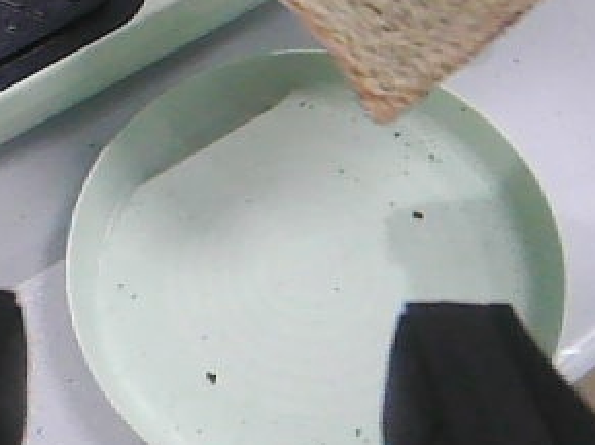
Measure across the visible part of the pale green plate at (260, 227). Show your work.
Physical size ~ 18.5 cm
Edges: (132, 427), (475, 113)
Apparent size = sqrt((475 - 132)**2 + (427 - 113)**2) = 465 px
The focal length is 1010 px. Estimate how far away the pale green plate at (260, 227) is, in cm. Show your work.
Depth = focal length * physical size / apparent size = 1010 * 18.5 / 465 = 40.2 cm
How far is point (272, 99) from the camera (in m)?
0.435
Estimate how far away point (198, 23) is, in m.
0.421
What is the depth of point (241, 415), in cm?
36.6
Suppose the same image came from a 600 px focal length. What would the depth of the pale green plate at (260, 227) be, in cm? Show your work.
Depth = focal length * physical size / apparent size = 600 * 18.5 / 465 = 23.9 cm
